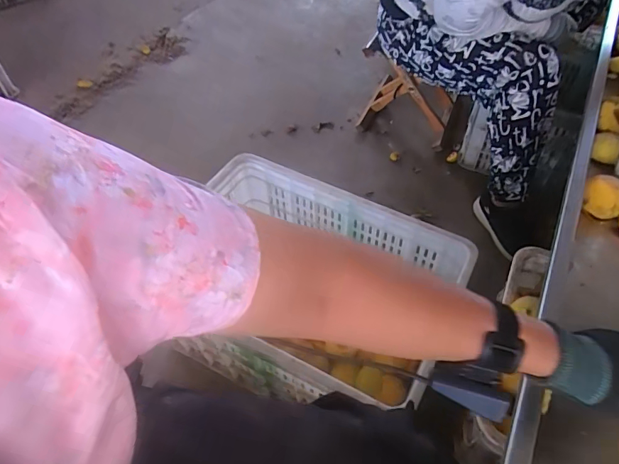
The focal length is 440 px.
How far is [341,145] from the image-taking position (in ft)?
5.594

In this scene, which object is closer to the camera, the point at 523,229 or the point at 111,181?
the point at 111,181

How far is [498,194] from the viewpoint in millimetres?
1122

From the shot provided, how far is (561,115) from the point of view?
0.899m

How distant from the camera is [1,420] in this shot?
8.66 inches

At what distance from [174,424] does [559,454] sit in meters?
0.635

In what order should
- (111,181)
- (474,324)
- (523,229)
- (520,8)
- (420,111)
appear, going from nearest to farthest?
(111,181) < (474,324) < (520,8) < (523,229) < (420,111)

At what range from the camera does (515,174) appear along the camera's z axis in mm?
1038

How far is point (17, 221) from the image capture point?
17.9 cm

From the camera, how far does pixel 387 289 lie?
0.339 meters

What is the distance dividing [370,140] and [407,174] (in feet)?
0.604

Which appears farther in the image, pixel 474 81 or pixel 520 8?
pixel 474 81

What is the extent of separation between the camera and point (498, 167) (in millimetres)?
1043

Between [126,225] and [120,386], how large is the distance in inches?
4.46

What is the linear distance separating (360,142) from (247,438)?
1108mm

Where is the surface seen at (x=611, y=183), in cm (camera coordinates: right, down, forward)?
(49.5, -8.0, 67.6)

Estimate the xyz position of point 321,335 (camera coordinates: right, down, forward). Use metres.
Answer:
(0.010, 0.083, 0.355)

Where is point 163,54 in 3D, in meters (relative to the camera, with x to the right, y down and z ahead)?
(-0.726, -0.895, 2.291)

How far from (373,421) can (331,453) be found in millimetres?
103

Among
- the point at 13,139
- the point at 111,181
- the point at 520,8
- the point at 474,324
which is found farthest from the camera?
the point at 520,8

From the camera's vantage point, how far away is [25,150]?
0.622 ft

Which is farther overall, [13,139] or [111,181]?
[111,181]

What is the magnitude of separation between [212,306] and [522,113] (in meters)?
0.897
